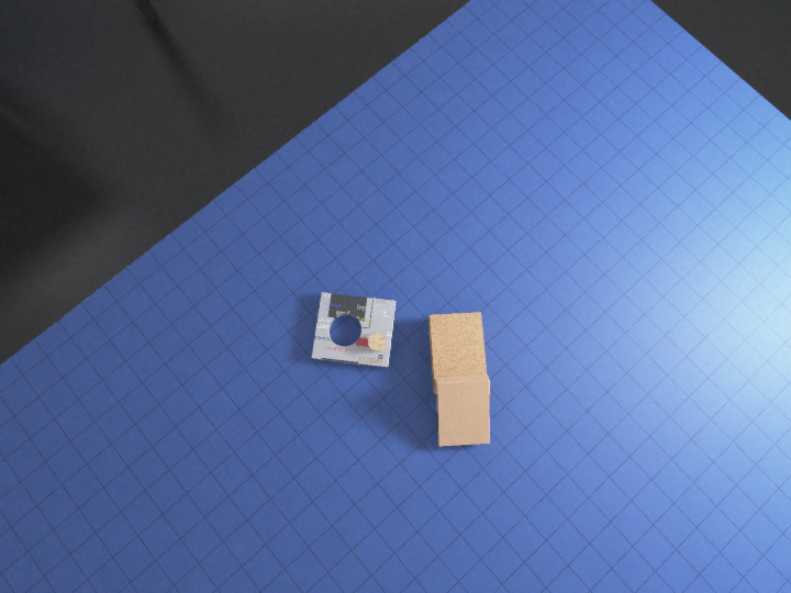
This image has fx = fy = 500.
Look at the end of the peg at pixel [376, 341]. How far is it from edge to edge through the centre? 0.020m
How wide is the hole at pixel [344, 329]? 0.039m
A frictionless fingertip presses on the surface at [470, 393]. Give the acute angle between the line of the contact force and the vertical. 30°
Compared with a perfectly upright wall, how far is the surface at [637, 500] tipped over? 90°
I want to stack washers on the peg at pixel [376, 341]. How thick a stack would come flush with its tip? 0.013m
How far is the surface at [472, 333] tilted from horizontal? 0°
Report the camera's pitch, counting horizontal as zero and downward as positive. 78°
